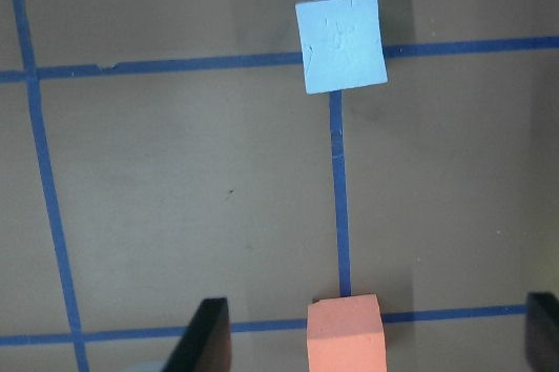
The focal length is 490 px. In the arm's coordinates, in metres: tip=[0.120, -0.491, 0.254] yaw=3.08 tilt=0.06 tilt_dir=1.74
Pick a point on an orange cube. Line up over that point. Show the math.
Orange cube: pixel (344, 334)
Where the gripper would land: (349, 154)
Gap right in the picture ≈ -0.008 m
Gap up in the picture ≈ -0.137 m
Picture right, in the arm's axes = (cos(yaw), sin(yaw)) = (cos(3.08), sin(3.08)) = (-0.998, 0.062)
Picture up, in the arm's axes = (-sin(yaw), cos(yaw)) = (-0.062, -0.998)
Move = gap right × picture right + gap up × picture up = -0.008 × (-0.998, 0.062) + (-0.137) × (-0.062, -0.998) = (0.016, 0.136) m
New position = tip + move = (0.120, -0.491) + (0.016, 0.136) = (0.136, -0.355) m
Length of the move = √(0.016² + 0.136²) = 0.137 m
Lined up to begin with (within 0.02 m)? 0.137 ≥ 0.02, so no
